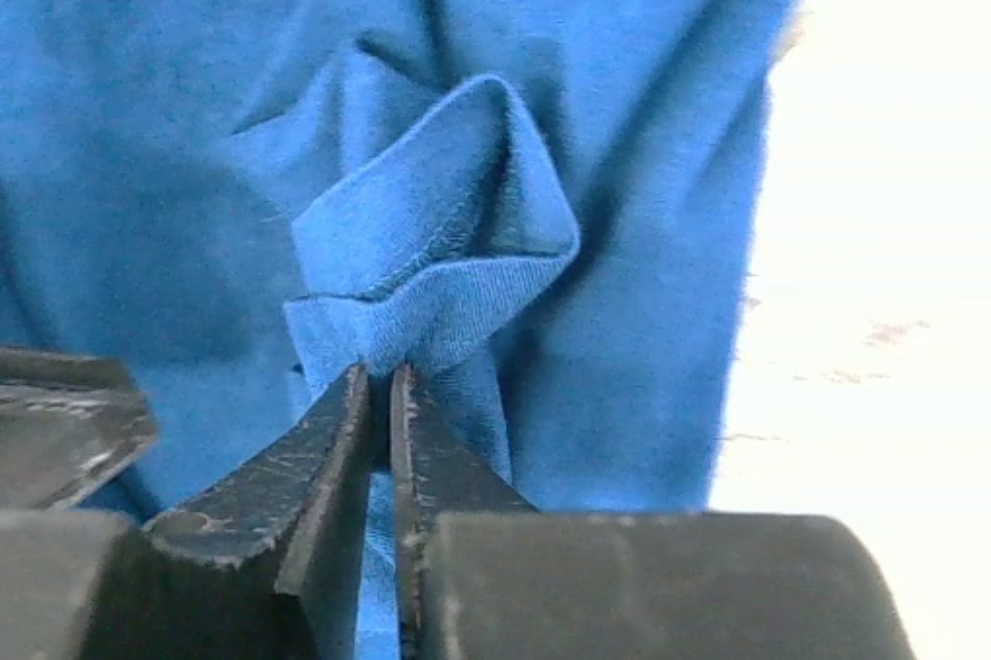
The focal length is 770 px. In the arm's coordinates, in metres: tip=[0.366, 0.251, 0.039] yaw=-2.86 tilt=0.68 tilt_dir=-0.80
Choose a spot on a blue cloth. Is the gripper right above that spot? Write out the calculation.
Blue cloth: pixel (240, 110)
Spot straight below the gripper: (381, 384)
Gap right in the picture ≈ -0.043 m
Gap up in the picture ≈ 0.051 m
Picture right, in the arm's axes = (cos(yaw), sin(yaw)) = (cos(-2.86), sin(-2.86)) = (-0.961, -0.278)
Picture up, in the arm's axes = (-sin(yaw), cos(yaw)) = (0.278, -0.961)
Move = gap right × picture right + gap up × picture up = -0.043 × (-0.961, -0.278) + 0.051 × (0.278, -0.961) = (0.056, -0.037) m
New position = tip + move = (0.366, 0.251) + (0.056, -0.037) = (0.422, 0.214) m
Length of the move = √(0.056² + (-0.037)²) = 0.067 m
Lined up (within 0.02 m)? 0.067 ≥ 0.02, so no
